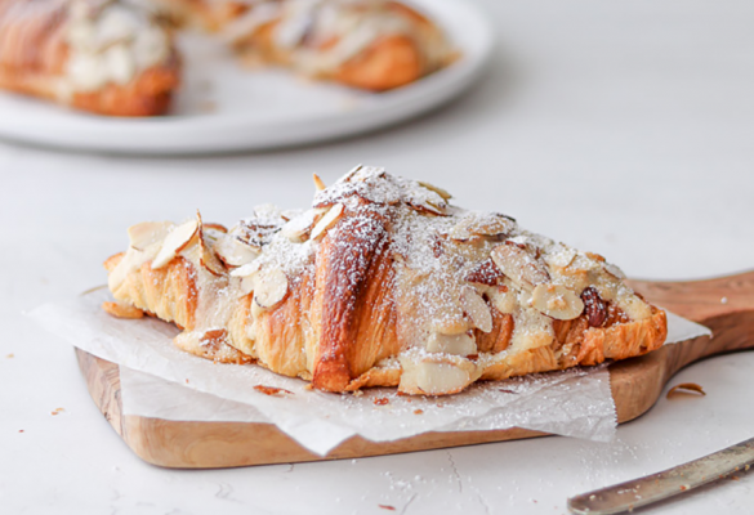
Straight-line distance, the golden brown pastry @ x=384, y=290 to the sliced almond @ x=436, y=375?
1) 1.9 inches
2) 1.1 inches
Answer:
2
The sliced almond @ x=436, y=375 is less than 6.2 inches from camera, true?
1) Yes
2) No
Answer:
2
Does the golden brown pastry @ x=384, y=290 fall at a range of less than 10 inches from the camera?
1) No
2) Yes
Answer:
1
